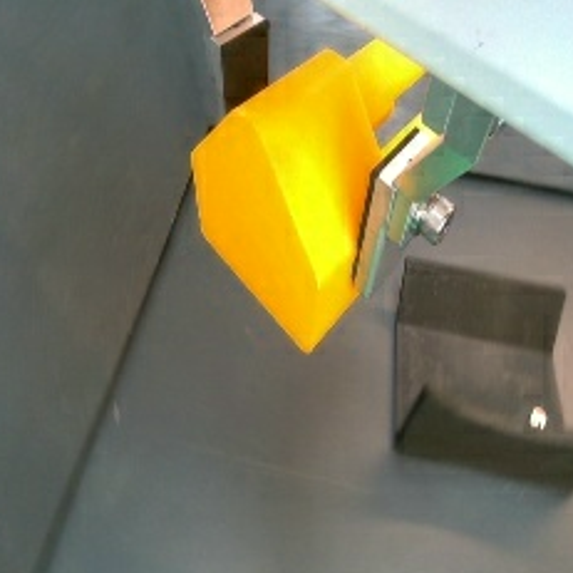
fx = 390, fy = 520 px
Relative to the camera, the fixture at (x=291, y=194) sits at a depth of 12.1 cm.
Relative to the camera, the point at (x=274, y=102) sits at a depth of 12.3 cm.
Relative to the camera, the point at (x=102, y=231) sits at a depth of 29.8 cm.
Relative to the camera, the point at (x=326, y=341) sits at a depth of 31.1 cm.
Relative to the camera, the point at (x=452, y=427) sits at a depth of 23.3 cm.
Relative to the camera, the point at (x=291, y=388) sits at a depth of 29.3 cm.
